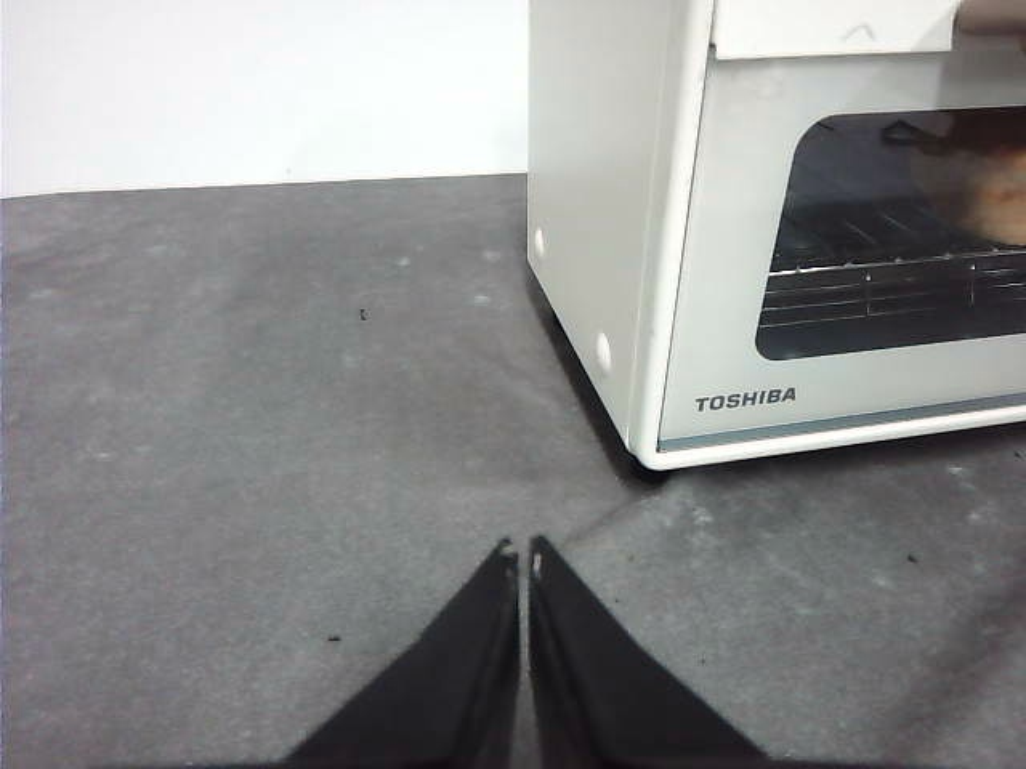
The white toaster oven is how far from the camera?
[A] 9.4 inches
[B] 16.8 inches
A

